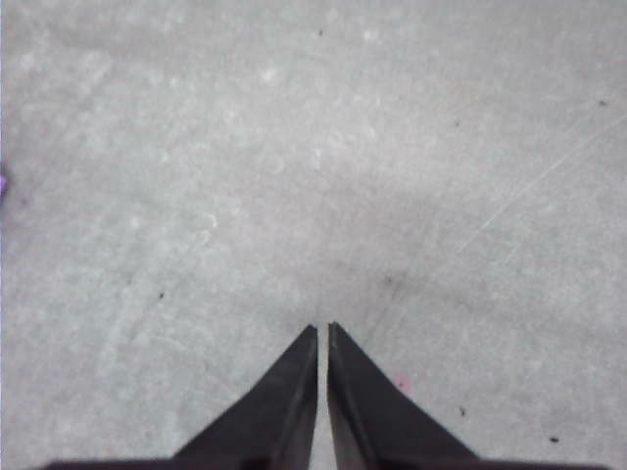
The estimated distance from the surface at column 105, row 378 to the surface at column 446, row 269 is 22.0 centimeters.
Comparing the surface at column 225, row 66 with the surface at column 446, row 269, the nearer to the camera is the surface at column 446, row 269.
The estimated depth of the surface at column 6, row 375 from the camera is 26.4 centimeters.
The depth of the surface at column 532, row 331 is 27.5 centimeters.
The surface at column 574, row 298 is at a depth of 28.3 centimeters.
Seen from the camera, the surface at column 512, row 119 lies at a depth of 33.2 centimeters.
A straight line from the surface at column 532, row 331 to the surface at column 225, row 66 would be 29.1 centimeters long.
